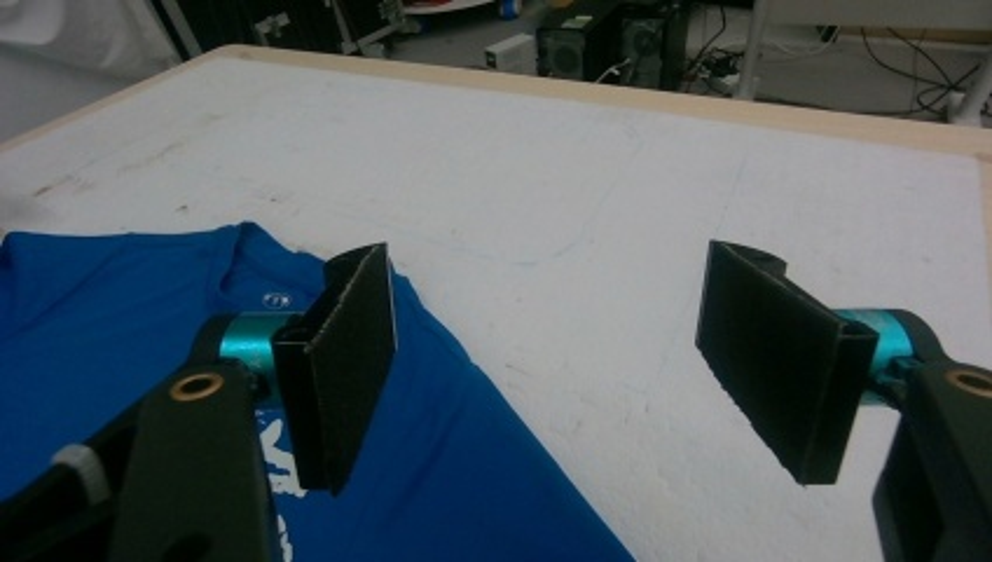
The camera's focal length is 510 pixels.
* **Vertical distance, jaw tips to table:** 11.3 cm
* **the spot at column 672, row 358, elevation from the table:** 0.0 cm
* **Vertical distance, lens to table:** 19.6 cm
